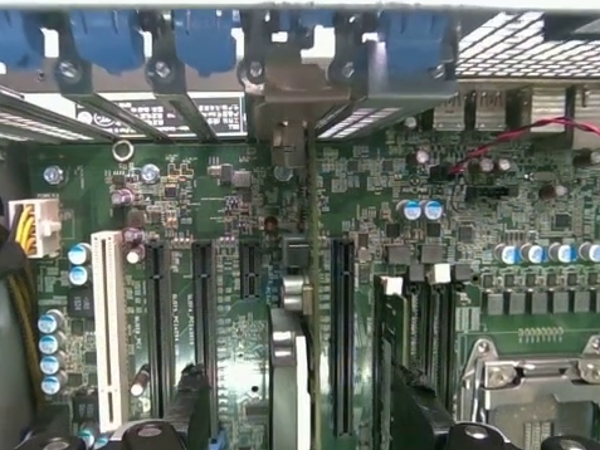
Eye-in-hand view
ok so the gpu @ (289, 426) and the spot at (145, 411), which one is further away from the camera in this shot The spot at (145, 411) is deeper.
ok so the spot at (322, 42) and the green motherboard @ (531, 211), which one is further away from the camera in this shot The green motherboard @ (531, 211) is deeper.
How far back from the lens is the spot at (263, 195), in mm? That's 220 millimeters.
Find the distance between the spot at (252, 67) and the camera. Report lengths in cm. Maybe 10.9 centimeters.
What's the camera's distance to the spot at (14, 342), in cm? Roughly 20.5 centimeters.
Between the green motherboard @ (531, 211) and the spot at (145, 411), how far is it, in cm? Close to 19.8 centimeters.
